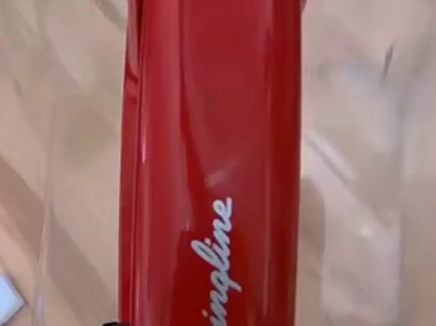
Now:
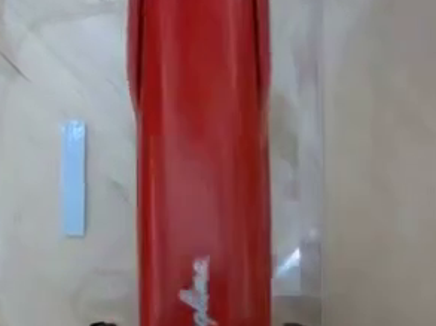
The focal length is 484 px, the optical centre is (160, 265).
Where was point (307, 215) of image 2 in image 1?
[407, 266]
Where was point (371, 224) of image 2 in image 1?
out of view
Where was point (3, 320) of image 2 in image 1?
hidden
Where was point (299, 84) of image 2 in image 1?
[406, 174]
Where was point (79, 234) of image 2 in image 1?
hidden
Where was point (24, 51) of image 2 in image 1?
hidden
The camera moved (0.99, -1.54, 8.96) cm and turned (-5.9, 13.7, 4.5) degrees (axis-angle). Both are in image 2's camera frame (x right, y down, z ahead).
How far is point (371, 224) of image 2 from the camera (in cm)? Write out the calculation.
Same point in image 1: out of view, so can't triangulate
Depth by eye ≈ 17.4 cm
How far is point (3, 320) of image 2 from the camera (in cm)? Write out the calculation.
Same point in image 1: hidden, so can't triangulate
Depth by eye ≈ 18.6 cm
